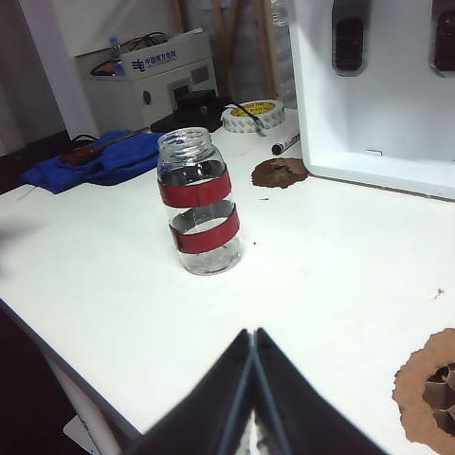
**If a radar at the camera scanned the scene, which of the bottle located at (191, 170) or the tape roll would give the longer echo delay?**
The tape roll

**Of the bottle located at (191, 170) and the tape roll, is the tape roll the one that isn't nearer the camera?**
Yes

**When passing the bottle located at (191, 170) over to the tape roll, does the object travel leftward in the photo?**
No

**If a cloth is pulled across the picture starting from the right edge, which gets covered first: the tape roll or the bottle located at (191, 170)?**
The tape roll

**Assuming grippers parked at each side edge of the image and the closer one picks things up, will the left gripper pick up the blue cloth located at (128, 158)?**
Yes

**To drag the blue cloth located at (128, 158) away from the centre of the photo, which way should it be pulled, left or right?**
Left

